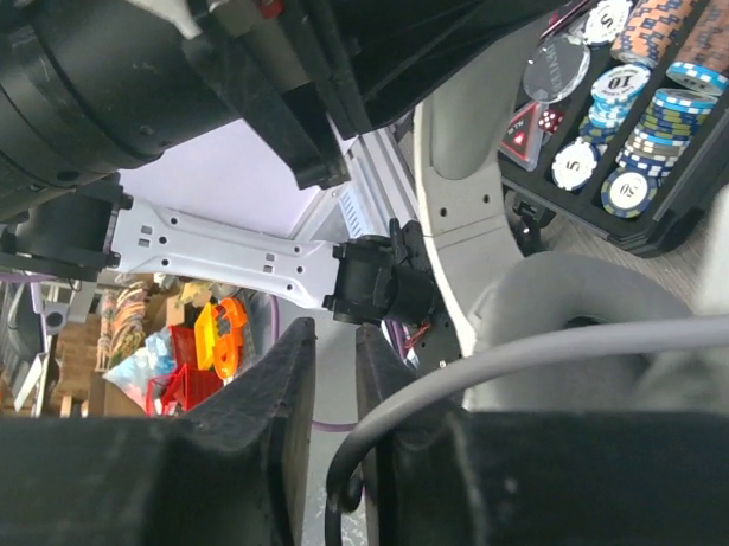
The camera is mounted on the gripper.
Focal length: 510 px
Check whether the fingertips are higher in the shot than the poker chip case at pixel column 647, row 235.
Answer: no
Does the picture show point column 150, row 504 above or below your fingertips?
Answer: below
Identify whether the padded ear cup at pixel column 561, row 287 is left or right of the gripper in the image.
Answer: right
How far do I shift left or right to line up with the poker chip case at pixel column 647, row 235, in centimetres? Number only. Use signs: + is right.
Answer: 21.3
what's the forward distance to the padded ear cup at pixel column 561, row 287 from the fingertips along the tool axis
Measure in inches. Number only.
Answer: 1.2
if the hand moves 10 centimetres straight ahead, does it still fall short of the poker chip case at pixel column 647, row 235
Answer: yes
